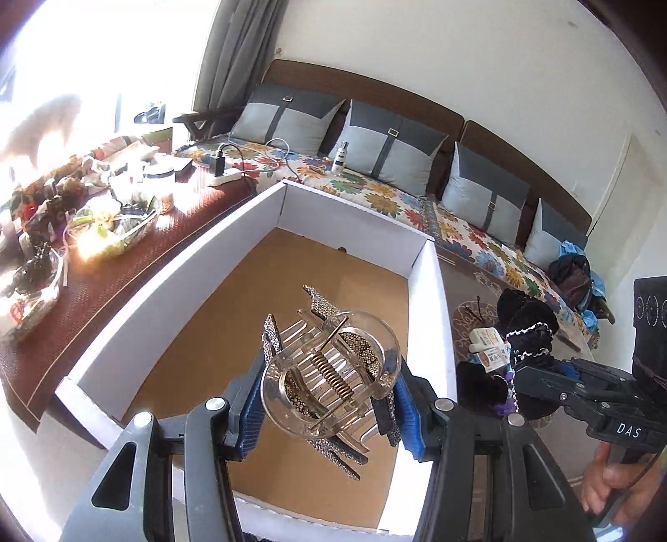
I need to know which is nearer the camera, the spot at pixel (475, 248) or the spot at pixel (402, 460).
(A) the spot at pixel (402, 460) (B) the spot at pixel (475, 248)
A

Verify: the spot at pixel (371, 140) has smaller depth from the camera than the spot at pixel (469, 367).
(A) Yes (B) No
B

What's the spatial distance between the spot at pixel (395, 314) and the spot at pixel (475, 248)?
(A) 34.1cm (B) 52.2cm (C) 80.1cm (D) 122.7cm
C

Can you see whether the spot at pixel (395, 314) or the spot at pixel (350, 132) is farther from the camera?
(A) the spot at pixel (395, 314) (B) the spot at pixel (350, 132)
B

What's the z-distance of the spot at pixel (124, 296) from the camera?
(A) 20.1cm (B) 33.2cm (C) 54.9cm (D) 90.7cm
B

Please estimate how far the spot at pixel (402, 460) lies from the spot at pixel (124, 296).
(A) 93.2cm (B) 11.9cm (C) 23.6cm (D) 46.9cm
D

